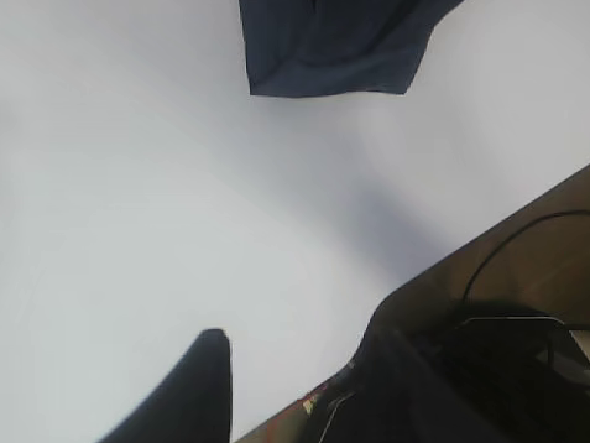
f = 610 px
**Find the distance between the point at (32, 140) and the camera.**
around 0.465 m

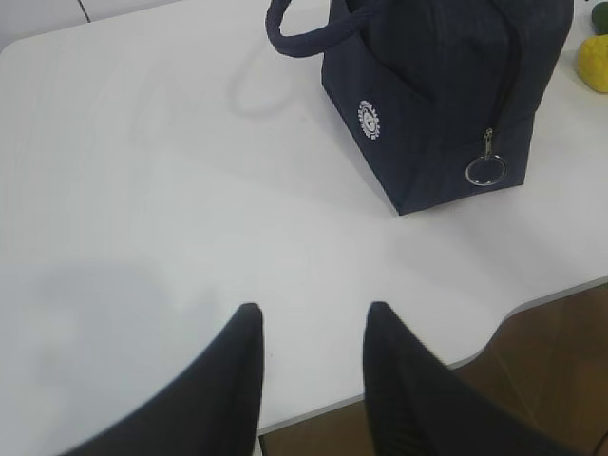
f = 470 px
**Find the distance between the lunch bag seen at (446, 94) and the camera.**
around 0.319 m

